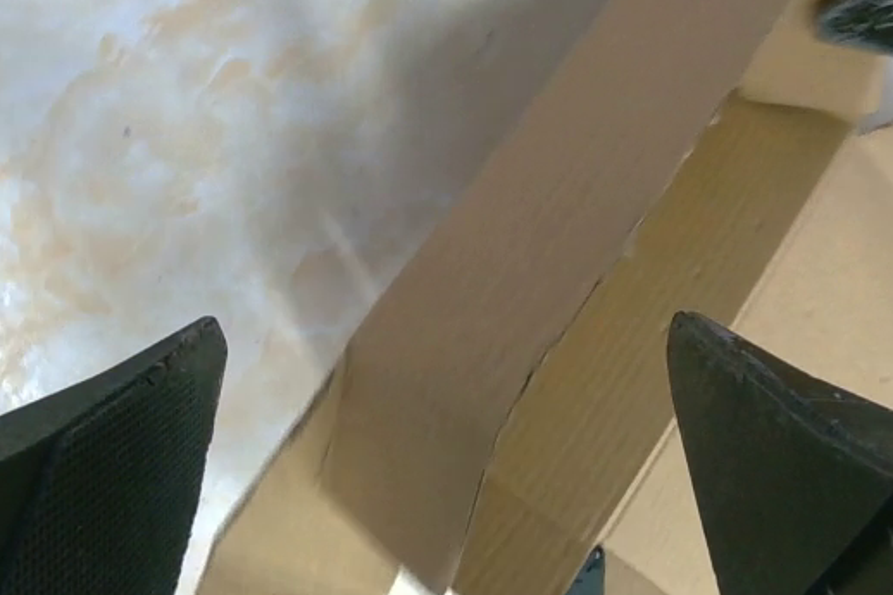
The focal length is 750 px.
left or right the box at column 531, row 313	Right
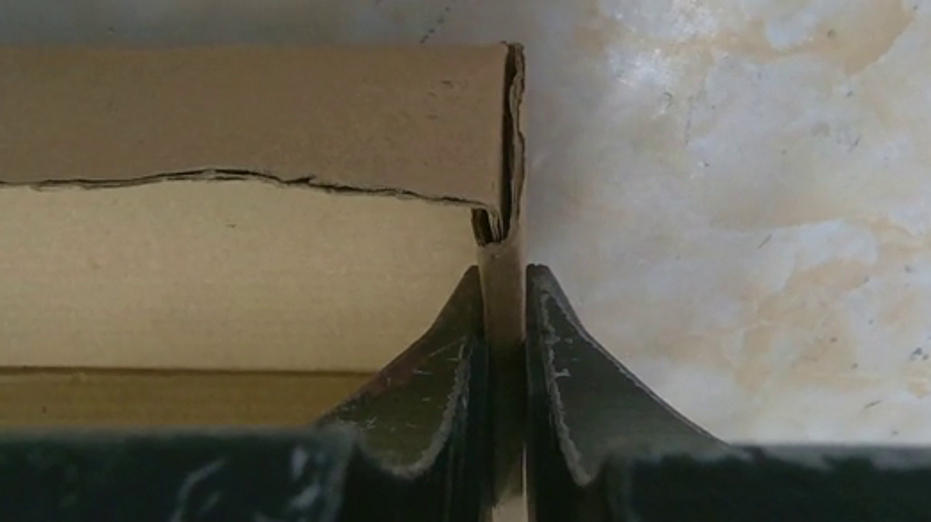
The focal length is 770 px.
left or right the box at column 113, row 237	Left
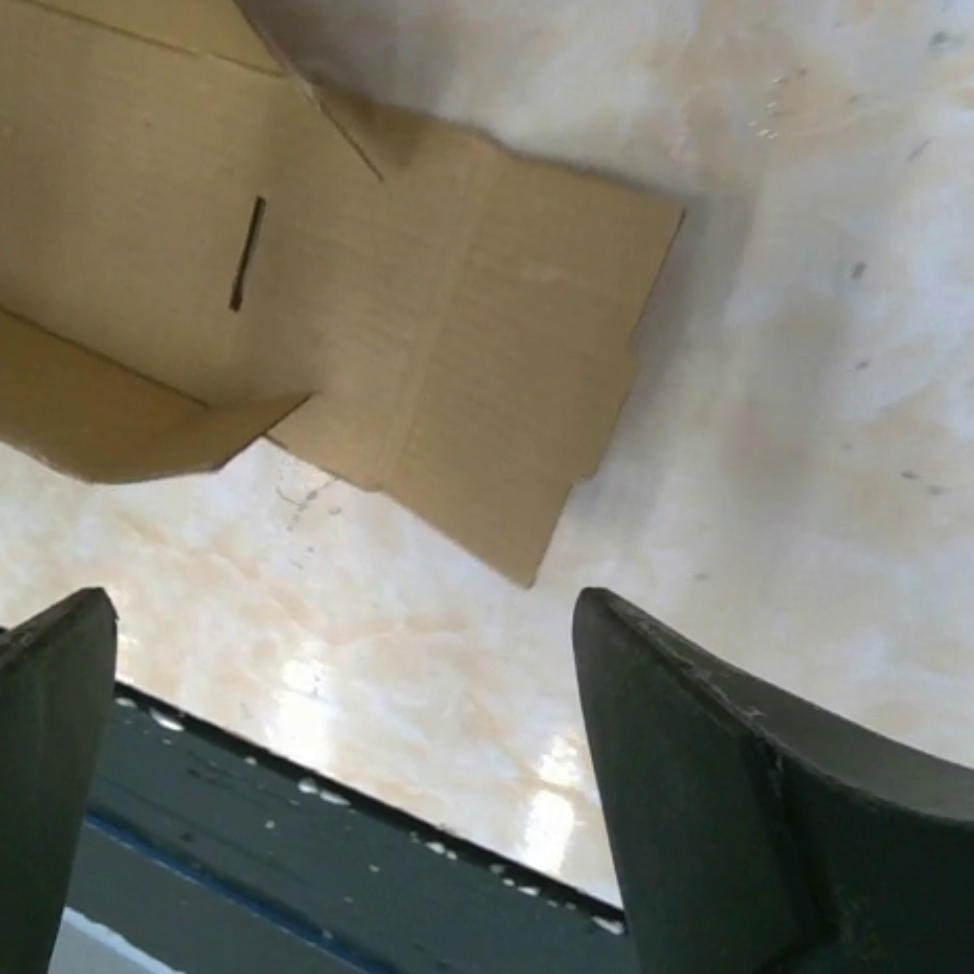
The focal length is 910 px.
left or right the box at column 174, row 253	Left
